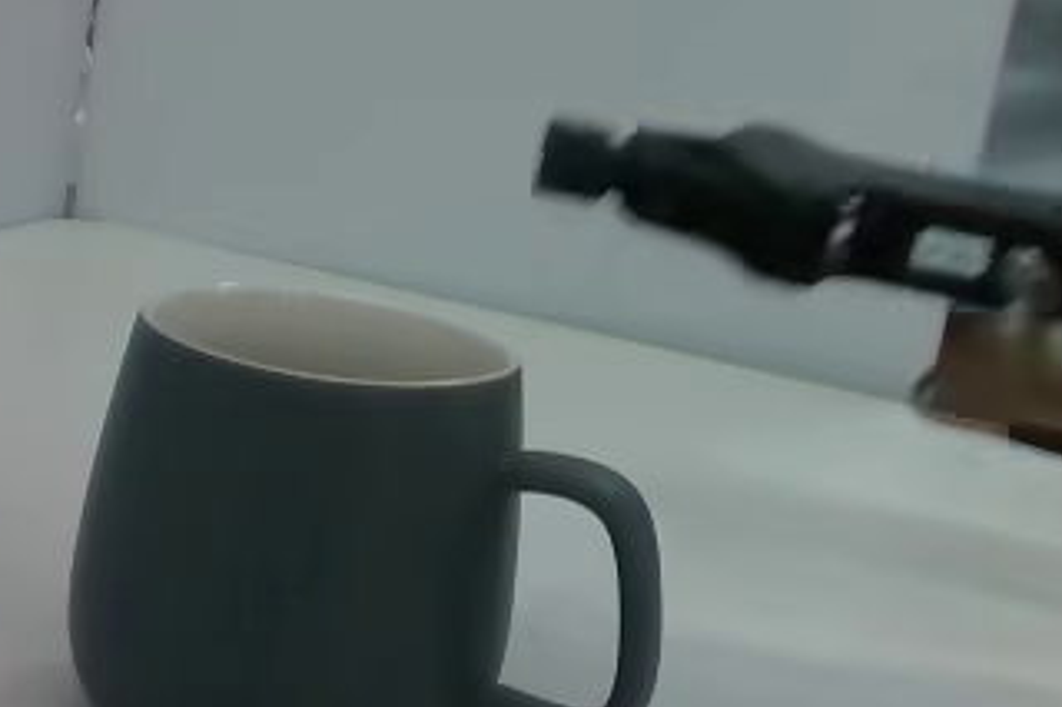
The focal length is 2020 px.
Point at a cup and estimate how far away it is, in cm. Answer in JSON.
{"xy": [310, 472], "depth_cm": 38.9}
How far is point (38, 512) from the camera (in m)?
0.549
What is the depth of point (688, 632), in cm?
52.7
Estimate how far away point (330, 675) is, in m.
0.395
